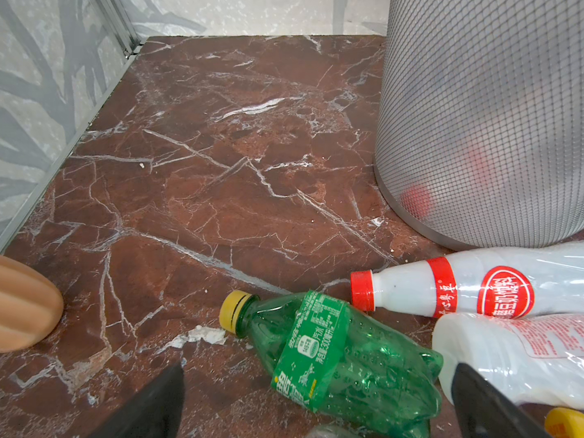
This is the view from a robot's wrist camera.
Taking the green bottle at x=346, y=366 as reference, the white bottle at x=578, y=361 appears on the right side in the photo.
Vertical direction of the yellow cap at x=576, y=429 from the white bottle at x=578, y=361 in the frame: down
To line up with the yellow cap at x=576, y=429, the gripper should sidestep right.
